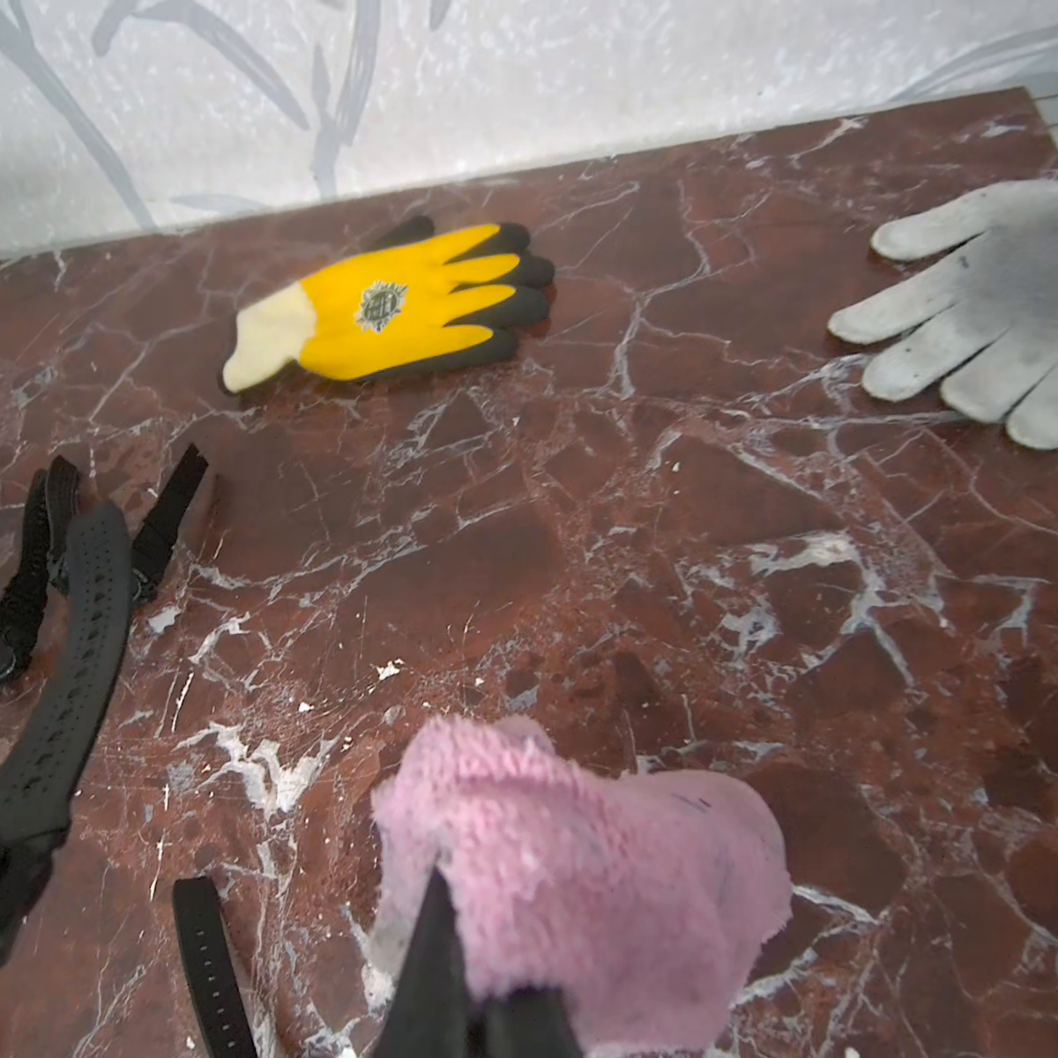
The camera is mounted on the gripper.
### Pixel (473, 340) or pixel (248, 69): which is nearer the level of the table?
Pixel (473, 340) is lower.

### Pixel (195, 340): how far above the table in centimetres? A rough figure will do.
It's 0 centimeters up.

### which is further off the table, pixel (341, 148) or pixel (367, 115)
Pixel (367, 115) is higher.

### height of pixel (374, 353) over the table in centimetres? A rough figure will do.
Its height is 2 centimeters.

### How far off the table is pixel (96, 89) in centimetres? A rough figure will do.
Its height is 10 centimeters.

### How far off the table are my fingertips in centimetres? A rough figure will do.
I'd estimate 20 centimeters.

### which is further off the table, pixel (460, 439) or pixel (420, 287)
It's pixel (420, 287).

